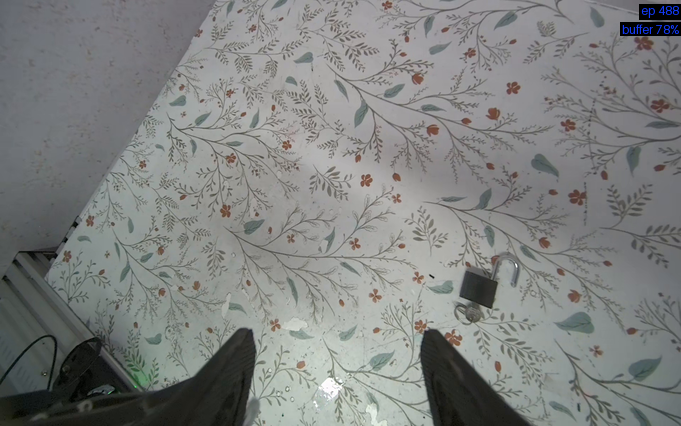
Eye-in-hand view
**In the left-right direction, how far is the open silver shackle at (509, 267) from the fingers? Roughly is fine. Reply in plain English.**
The left/right gap between the gripper fingers and the open silver shackle at (509, 267) measures 0.19 metres to the right.

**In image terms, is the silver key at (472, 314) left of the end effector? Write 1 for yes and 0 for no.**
0

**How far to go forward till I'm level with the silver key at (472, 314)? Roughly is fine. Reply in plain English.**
The remaining forward travel before the fingers are even with the silver key at (472, 314) is 0.12 metres.

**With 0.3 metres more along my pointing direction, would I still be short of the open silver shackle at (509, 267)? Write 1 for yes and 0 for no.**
0

